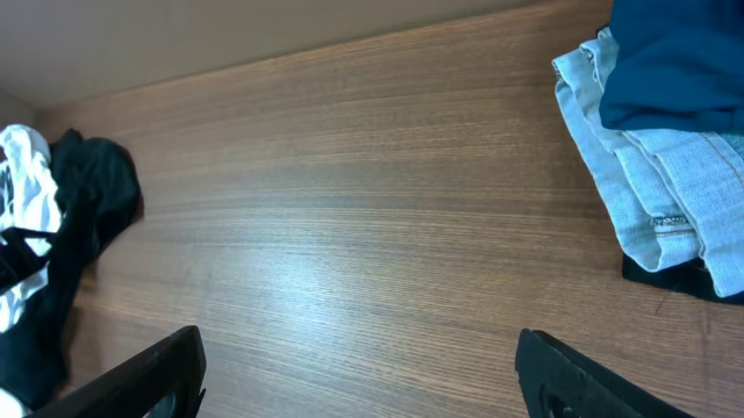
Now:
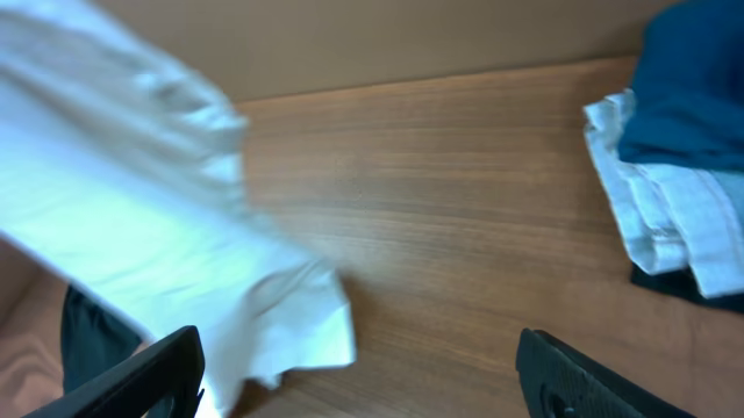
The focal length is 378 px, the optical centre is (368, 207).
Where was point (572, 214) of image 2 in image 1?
[546, 194]
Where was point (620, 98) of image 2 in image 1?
[596, 44]
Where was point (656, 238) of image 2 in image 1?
[657, 228]
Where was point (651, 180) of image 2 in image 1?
[647, 151]
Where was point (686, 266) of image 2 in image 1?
[696, 259]
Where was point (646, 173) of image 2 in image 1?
[640, 142]
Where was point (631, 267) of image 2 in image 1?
[623, 259]
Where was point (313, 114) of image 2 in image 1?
[233, 93]
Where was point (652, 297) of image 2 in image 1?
[650, 293]
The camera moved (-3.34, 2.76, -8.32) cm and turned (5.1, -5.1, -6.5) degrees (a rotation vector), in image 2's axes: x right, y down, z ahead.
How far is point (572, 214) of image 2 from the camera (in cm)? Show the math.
Same point in image 1: (546, 194)
Lens distortion: small
With the camera's turn undone = (546, 194) rotated by (-5.1, 5.1, 6.5) degrees = (588, 251)
Shift in y = 251 - 214 = 37 px
Pixels from centre = 251 - 207 = 44 px
Depth = (focal length * move down - pixels from centre * move ahead) / shift = (378 * 2.76 - 44 * (-8.32)) / 37 = (1043.28 - (-366.08)) / 37 = 1409.36 / 37 = 38.1 cm
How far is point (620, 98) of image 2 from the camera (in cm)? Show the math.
Same point in image 1: (596, 44)
Lens distortion: small
With the camera's turn undone = (596, 44) rotated by (-5.1, 5.1, 6.5) degrees = (652, 103)
Shift in x = 652 - 620 = 32 px
Pixels from centre = 652 - 368 = 284 px
Depth = (focal length * move right - pixels from centre * move ahead) / shift = (378 * (-3.34) - 284 * (-8.32)) / 32 = (-1262.52 - (-2362.88)) / 32 = 1100.36 / 32 = 34.4 cm
